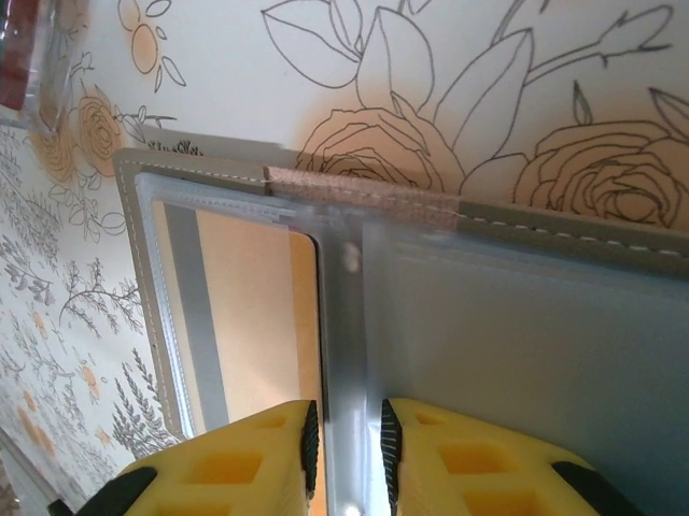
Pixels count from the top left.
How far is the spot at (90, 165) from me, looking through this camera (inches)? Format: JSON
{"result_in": 5.8}

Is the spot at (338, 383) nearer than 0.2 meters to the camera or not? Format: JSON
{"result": true}

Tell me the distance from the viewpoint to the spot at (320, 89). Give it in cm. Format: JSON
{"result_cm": 8.2}

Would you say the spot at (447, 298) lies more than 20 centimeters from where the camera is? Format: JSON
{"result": false}

